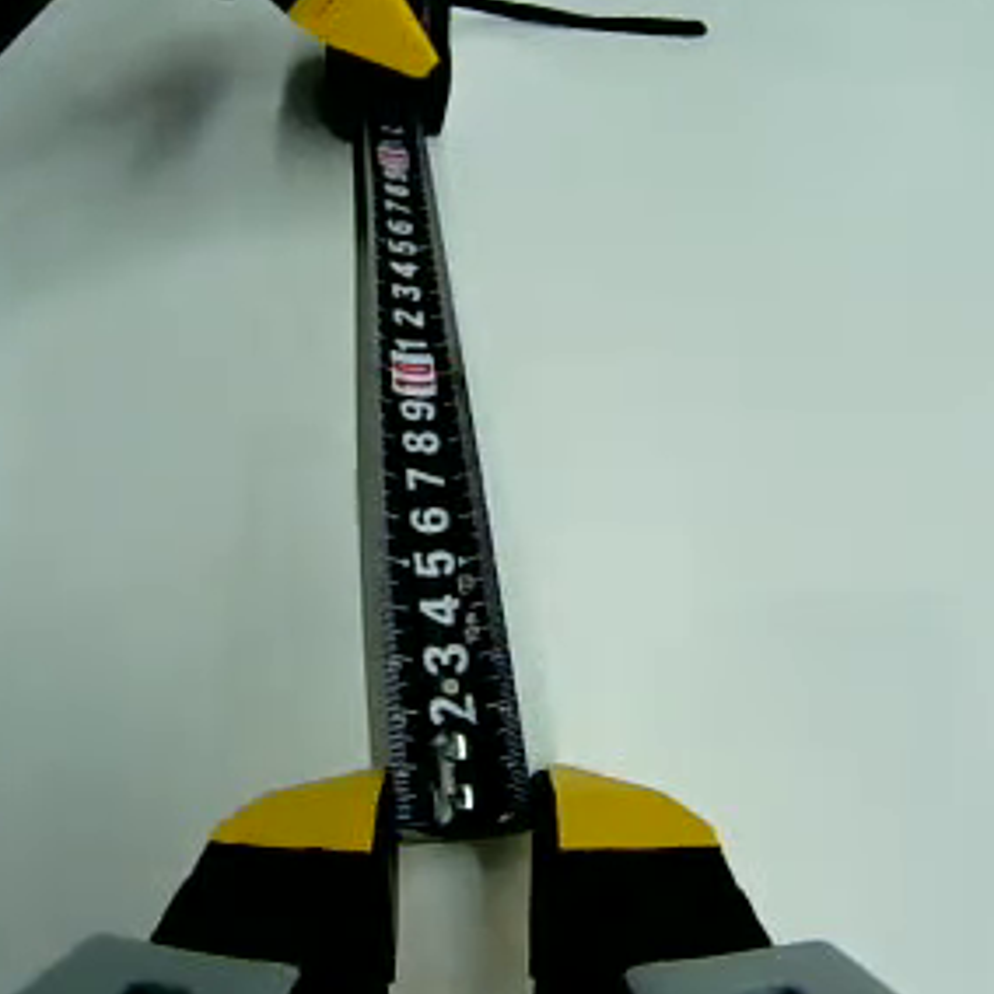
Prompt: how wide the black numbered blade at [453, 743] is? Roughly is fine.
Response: I'd say 2 centimeters.

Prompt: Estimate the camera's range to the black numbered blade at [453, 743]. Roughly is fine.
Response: About 11 centimeters from the camera.

